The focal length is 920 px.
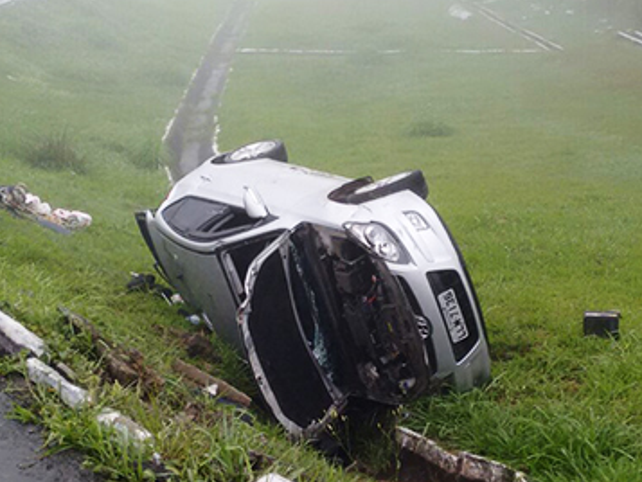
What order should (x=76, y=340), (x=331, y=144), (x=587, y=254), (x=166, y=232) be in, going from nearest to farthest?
1. (x=76, y=340)
2. (x=166, y=232)
3. (x=587, y=254)
4. (x=331, y=144)

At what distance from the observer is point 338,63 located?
32248 mm

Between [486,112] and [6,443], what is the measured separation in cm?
2005

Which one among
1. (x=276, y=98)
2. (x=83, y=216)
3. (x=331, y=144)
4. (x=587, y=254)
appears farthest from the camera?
(x=276, y=98)

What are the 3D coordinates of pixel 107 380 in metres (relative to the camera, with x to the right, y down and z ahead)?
(-1.40, 0.91, 6.11)

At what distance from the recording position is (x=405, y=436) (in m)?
6.80

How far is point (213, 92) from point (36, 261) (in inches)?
746

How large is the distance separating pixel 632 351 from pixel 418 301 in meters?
2.08

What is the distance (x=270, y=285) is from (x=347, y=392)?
3.32 ft

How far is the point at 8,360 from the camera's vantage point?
6082 millimetres

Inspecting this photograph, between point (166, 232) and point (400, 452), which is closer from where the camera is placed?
point (400, 452)

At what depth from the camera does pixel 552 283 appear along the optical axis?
9.93m

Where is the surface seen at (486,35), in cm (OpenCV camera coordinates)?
(667, -830, 3671)

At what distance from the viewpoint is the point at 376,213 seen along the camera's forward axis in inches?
292

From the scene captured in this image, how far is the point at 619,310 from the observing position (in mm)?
8945

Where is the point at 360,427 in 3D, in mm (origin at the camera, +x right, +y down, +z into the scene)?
(301, 1408, 7078)

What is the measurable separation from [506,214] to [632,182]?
3.63m

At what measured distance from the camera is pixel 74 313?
7.04 metres

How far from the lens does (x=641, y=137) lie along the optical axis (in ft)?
63.7

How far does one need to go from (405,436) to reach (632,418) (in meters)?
1.61

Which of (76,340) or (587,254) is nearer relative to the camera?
(76,340)

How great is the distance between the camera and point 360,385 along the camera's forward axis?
7118 millimetres
